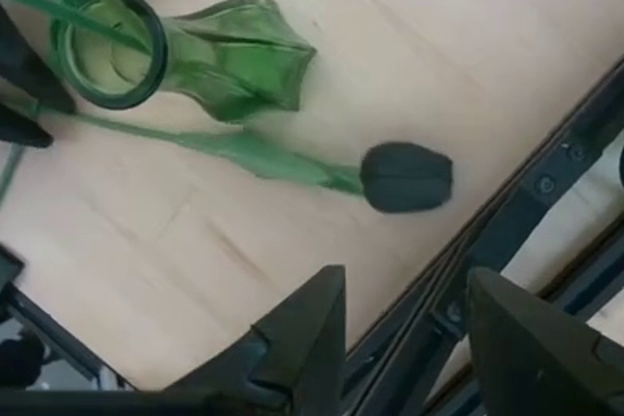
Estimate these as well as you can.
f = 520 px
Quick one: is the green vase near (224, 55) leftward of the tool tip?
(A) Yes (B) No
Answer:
A
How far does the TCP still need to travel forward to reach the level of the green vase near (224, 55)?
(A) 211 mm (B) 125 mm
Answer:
B
